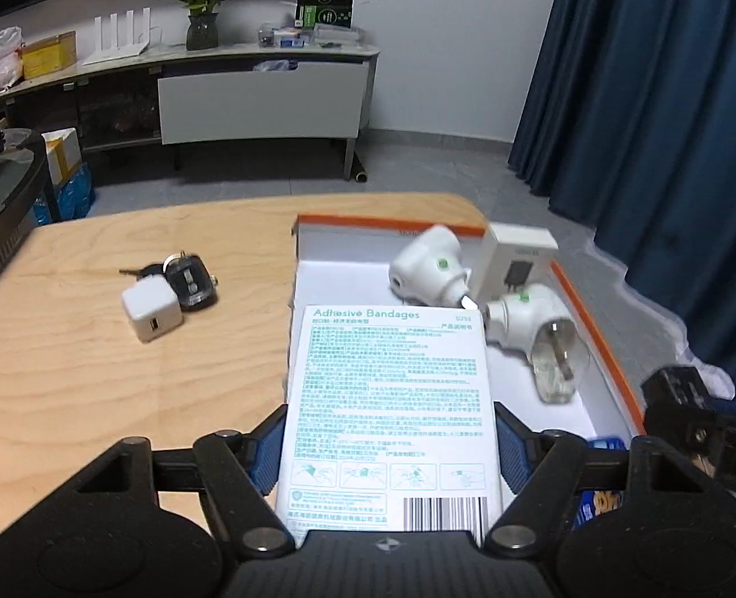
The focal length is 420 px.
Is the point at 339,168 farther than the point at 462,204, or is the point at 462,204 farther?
the point at 339,168

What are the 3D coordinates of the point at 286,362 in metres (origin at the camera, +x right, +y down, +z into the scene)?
(-0.059, 0.045, 0.298)

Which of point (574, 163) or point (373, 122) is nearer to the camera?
point (574, 163)

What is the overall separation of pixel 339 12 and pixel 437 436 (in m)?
1.518

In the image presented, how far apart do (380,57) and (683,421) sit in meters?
1.650

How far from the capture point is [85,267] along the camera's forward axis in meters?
0.355

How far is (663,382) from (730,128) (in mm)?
1087

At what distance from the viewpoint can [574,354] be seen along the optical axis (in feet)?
0.919

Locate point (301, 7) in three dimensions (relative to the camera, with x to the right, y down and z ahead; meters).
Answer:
(-0.241, -1.009, 1.199)

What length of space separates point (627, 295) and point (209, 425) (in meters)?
1.232

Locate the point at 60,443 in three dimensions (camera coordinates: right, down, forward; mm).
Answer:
(-209, 94, 218)

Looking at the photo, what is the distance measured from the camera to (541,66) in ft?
4.553

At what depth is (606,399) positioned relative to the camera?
0.870 feet

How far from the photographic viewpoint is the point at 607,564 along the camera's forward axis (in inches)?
1.78

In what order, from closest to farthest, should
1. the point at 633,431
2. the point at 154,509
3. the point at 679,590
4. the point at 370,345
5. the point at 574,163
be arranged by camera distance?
the point at 679,590, the point at 154,509, the point at 370,345, the point at 633,431, the point at 574,163

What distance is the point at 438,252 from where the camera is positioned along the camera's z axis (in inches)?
13.20

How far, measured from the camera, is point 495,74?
1.542m

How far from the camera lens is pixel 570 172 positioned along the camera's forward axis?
1.341 m

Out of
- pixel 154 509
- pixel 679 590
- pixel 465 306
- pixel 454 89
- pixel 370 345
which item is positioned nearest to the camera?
pixel 679 590

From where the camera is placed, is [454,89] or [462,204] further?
[454,89]

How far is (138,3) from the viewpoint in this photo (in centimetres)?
105.7

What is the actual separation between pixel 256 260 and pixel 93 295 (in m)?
0.161

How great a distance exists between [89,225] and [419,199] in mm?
404
